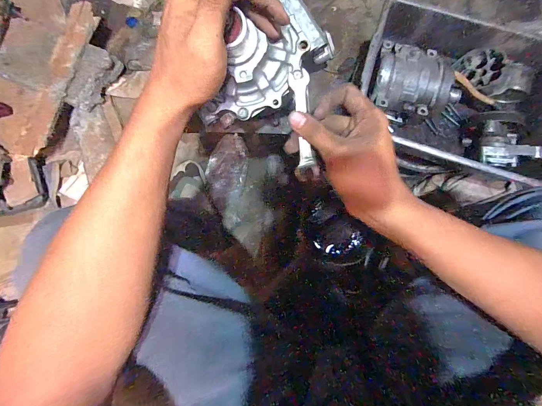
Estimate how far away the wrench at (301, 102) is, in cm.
28.4
